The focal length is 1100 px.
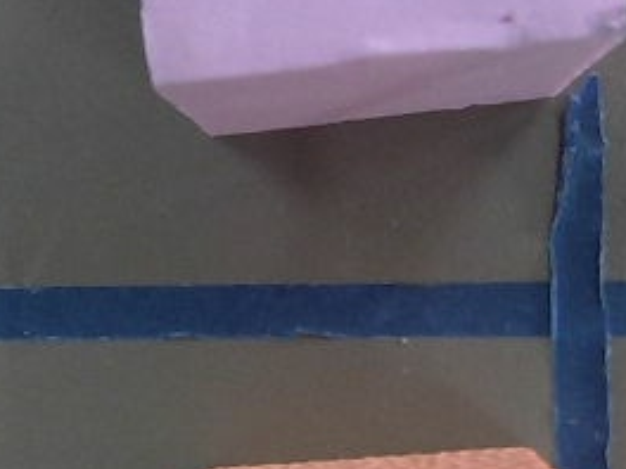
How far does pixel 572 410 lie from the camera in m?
0.197

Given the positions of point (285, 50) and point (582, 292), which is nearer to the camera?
point (285, 50)

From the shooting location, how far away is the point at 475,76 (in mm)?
164

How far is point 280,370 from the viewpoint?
0.199 meters

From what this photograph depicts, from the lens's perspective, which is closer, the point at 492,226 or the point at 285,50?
the point at 285,50

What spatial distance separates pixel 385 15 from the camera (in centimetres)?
14.2

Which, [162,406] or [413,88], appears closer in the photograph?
[413,88]

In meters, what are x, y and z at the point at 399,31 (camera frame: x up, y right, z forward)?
(0.026, 0.011, 0.141)

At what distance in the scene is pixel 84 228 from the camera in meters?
0.201

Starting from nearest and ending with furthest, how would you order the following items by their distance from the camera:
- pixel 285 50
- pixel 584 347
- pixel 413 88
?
pixel 285 50
pixel 413 88
pixel 584 347

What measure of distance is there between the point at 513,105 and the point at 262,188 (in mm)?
48

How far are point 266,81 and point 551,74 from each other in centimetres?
4.9

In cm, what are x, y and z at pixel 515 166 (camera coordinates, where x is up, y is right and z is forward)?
(1.2, 3.6, 19.9)

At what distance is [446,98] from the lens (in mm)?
185

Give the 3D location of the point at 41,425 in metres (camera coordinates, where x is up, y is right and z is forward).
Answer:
(-0.035, -0.050, 0.201)

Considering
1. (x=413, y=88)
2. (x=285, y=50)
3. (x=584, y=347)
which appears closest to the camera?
(x=285, y=50)

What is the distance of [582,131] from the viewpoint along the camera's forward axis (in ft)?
0.651

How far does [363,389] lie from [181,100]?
70 mm

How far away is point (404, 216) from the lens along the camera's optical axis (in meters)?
0.199

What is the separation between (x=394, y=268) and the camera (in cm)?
19.9

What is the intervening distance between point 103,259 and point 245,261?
26mm

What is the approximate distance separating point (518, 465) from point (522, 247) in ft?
0.129

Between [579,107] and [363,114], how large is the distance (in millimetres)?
39
